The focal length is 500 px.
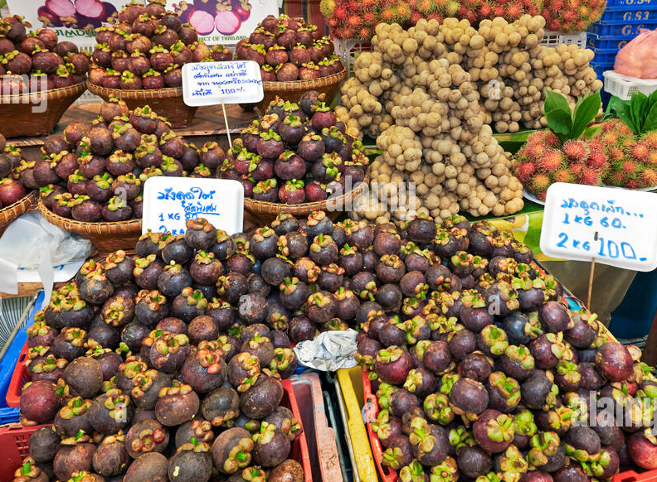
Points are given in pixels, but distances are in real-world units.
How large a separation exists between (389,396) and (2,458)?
977 millimetres

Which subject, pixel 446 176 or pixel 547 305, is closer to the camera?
pixel 547 305

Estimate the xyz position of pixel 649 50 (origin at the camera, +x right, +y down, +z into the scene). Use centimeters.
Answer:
(184, -109, 269)

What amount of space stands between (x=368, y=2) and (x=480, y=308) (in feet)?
5.59

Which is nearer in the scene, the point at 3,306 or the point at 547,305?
the point at 547,305

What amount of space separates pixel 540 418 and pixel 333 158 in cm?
117

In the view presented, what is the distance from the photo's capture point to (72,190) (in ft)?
6.23

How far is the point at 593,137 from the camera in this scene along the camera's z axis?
2131mm

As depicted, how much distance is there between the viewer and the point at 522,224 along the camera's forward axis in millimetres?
2004

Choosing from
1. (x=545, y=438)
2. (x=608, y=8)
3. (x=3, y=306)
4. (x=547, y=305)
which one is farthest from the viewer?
(x=608, y=8)

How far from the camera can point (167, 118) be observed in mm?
2543

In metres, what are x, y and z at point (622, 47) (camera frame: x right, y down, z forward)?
(1.97, -1.29, 3.15)

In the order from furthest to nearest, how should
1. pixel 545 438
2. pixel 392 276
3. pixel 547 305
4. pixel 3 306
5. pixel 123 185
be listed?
pixel 3 306
pixel 123 185
pixel 392 276
pixel 547 305
pixel 545 438

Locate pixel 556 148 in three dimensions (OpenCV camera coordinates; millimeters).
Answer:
(1018, -412, 2130)

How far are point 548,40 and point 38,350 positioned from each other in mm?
2627

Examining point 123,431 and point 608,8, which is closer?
point 123,431

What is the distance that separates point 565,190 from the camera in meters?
1.46

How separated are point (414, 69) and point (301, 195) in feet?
2.42

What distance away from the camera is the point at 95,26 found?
3769mm

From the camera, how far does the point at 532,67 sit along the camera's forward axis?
2.28m

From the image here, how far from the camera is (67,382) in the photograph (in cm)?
125

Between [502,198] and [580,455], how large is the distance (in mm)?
1150

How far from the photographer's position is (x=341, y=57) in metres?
2.66
